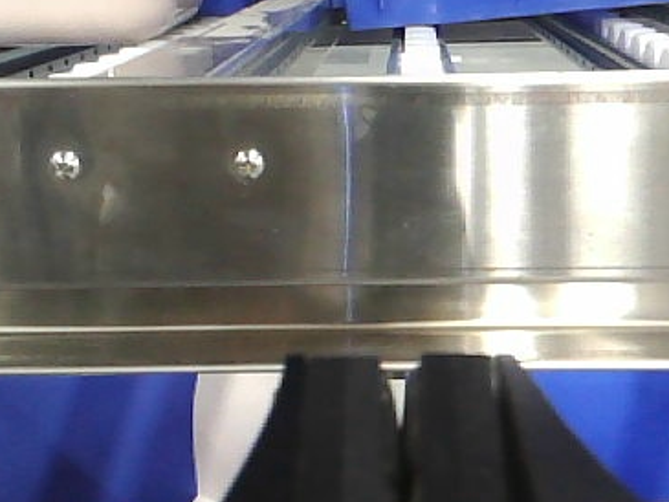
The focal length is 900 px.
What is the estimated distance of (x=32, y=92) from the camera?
27.1cm

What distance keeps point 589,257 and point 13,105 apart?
177mm

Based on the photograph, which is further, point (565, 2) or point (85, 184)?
point (565, 2)

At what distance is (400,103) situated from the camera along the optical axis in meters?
0.263

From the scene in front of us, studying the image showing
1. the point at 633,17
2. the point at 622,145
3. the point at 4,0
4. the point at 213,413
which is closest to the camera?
the point at 622,145

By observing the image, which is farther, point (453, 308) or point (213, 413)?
point (213, 413)

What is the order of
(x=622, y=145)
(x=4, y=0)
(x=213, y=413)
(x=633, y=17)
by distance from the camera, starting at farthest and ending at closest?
(x=213, y=413), (x=633, y=17), (x=4, y=0), (x=622, y=145)

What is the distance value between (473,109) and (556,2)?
0.393m

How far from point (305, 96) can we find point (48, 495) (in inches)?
32.20

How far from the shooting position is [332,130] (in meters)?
0.268

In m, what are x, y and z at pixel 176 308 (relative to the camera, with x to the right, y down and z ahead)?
(-0.049, 0.018, 0.292)

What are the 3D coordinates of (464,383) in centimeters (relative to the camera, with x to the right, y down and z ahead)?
(1.5, 1.5, 10.5)

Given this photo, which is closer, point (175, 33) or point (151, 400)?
point (175, 33)

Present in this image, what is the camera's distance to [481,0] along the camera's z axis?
2.031 feet

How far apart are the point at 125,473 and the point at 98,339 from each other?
708mm

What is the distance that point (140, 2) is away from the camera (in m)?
0.533

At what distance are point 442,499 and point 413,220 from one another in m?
0.189

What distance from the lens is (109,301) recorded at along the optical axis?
293mm

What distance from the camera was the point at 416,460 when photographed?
93mm

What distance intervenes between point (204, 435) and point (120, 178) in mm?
699

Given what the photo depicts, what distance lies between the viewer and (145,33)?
547mm

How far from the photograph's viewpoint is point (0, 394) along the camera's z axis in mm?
935

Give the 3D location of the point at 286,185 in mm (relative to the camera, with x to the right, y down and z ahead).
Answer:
(-14, -20, 275)
